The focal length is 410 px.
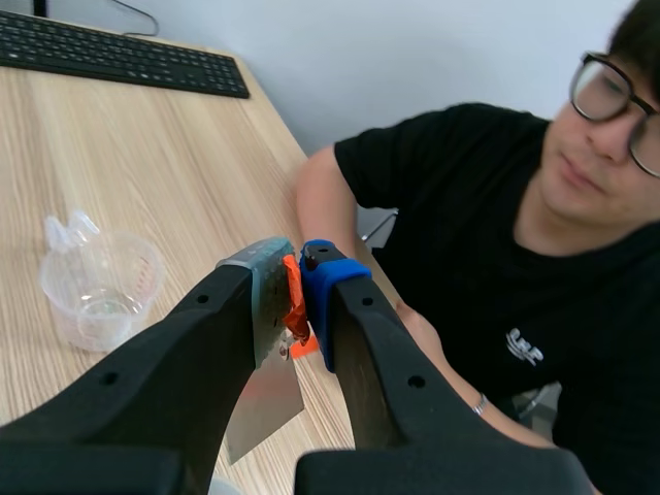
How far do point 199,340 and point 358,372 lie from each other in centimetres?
3.2

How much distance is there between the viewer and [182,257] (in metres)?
0.485

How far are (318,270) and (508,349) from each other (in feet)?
1.699

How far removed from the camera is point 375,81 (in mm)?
833

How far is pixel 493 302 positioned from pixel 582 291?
0.351ft

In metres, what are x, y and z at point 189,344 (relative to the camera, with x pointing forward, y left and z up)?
(0.075, 0.027, -0.019)

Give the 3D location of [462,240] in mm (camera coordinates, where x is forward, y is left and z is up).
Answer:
(554, -173, 6)

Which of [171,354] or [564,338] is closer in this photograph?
[171,354]

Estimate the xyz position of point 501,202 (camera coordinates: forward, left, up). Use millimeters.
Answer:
(516, -212, 54)

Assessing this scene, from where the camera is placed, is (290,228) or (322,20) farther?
(322,20)

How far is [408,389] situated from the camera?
0.214 ft

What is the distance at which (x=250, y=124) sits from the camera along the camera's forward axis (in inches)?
28.45

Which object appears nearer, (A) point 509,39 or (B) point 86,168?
(B) point 86,168

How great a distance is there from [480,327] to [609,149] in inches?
12.06

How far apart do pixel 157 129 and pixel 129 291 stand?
0.296 meters

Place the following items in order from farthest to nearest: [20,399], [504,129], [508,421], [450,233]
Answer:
[450,233] > [504,129] > [508,421] > [20,399]

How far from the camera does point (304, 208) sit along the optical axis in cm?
58.9

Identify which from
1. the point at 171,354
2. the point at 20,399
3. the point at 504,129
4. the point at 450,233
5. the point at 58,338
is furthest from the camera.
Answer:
the point at 450,233

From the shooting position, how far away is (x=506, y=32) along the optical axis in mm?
724

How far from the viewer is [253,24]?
2.644ft

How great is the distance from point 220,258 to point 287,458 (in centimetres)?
24.6

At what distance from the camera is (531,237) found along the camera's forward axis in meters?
0.500

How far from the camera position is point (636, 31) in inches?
11.76
